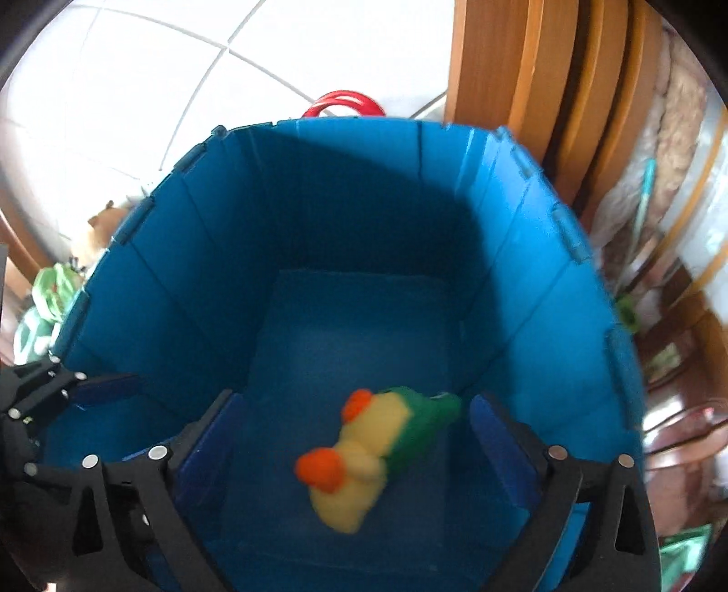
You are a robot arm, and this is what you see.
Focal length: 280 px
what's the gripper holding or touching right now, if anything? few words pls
nothing, it's empty
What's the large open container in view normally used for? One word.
storage
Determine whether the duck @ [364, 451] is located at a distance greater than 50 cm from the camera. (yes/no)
No.
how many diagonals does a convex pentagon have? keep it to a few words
five diagonals
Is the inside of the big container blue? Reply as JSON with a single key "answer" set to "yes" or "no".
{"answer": "yes"}
